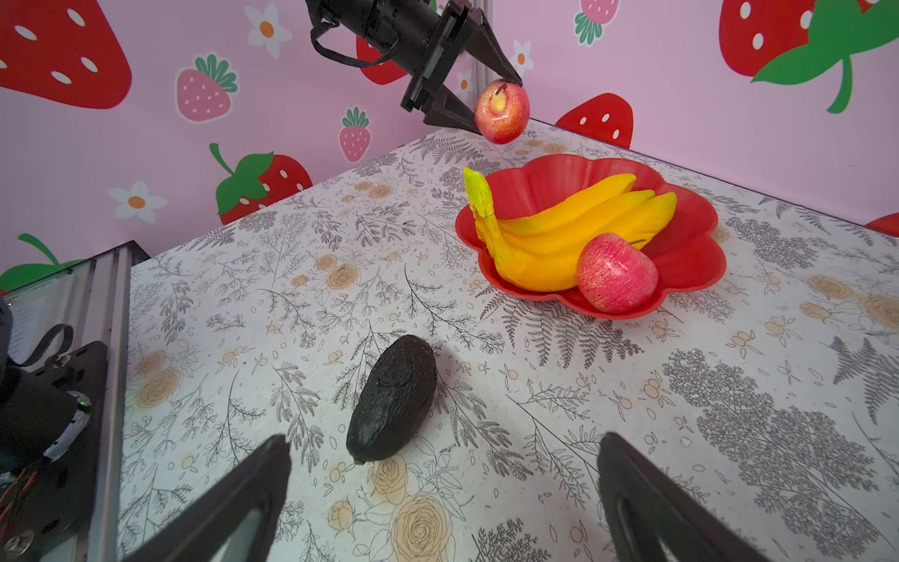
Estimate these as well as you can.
how much distance between gripper fingers and the red flower-shaped fruit bowl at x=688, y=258 Answer: Around 31.4 centimeters
How far is the small red-pink apple at x=616, y=272 from the end effector fingertips? Answer: Around 20.8 centimeters
Tell me how far into the scene the dark bumpy oval fruit sits, measured from the camera. Answer: Around 22.5 centimeters
Lateral offset direction of the dark bumpy oval fruit relative to the TCP: left or right? Answer: Left
